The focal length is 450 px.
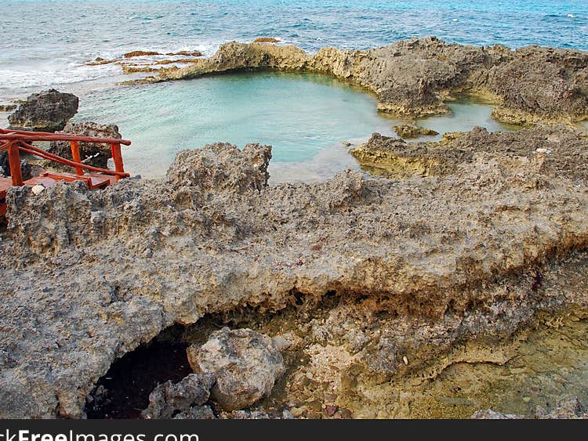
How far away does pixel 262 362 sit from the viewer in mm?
3552

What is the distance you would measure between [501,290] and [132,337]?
3347 mm

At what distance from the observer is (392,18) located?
53.2 m

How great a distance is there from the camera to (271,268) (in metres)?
4.02

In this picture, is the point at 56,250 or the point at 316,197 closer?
the point at 56,250

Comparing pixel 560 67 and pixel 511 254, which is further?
pixel 560 67

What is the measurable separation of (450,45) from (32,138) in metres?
15.3

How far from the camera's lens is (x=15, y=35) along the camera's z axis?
34145 millimetres

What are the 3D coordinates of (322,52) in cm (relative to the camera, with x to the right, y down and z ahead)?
(120, -702, 1857)

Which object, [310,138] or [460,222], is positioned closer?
[460,222]

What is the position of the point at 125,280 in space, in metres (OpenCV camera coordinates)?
(-1.43, 0.50, 3.77)

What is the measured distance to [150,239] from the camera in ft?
13.5

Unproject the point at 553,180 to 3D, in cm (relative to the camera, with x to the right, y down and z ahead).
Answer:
(336, -52, 576)

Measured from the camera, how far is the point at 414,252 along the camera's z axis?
411cm

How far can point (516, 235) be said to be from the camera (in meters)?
4.49

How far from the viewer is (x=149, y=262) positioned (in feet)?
13.0

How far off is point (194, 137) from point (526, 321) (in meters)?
8.37

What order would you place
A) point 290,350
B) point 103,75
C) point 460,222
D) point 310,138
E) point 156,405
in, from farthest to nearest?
point 103,75 > point 310,138 > point 460,222 > point 290,350 > point 156,405

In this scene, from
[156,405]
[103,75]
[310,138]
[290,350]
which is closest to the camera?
[156,405]

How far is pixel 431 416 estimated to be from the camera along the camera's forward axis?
3.42 m

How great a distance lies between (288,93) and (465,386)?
1296 cm

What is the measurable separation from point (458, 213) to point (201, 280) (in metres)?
2.85

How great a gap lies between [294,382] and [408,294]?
4.21 ft
